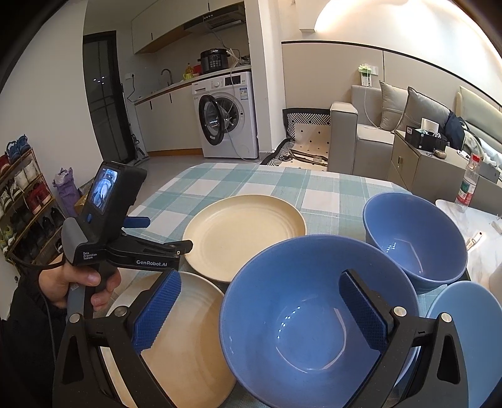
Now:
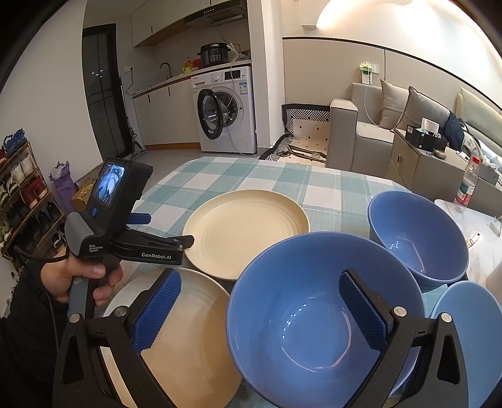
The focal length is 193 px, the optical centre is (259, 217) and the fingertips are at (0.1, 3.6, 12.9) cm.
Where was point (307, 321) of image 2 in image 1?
[303, 323]
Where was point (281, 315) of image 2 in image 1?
[276, 317]
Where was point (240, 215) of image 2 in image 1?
[239, 219]
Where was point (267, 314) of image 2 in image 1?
[263, 316]
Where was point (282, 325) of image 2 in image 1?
[277, 326]
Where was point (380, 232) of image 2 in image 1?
[375, 234]
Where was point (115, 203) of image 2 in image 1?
[108, 209]
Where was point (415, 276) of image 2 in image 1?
[411, 278]
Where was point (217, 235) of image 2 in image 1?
[216, 240]
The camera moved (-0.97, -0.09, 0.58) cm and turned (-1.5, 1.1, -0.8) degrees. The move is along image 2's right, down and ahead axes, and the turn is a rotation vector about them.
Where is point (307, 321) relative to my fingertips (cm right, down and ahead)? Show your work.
In image 1: (303, 323)
Lens distortion: too large to triangulate
Depth ≈ 18.2 cm
Right of the camera ≈ 5.2 cm
Down from the camera ≈ 11.2 cm
From the fingertips = (right, down, depth) − fingertips = (5.2, 11.2, 18.2) − (0.1, 3.6, 12.9) = (5.1, 7.6, 5.3) cm
Would closing now pinch that exact spot? no
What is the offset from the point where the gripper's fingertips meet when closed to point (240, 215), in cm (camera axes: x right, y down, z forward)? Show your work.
In image 1: (239, 219)
Lens distortion: small
With the camera's turn undone = (239, 219) rotated by (1.5, -1.1, 0.8) degrees = (235, 214)
Parallax in x = 235 − 240 = -5 px, too small to triangulate
Depth ≈ 34.7 cm
Right of the camera = (x − centre x) × depth / focal length = (240 − 259) × 34.7 / 193 = -3.4 cm
Down from the camera = (y − centre y) × depth / focal length = (215 − 217) × 34.7 / 193 = -0.4 cm
From the fingertips = (right, down, depth) − fingertips = (-3.4, -0.4, 34.7) − (0.1, 3.6, 12.9) = (-3.5, -4.0, 21.8) cm
Would closing now pinch that exact spot? no
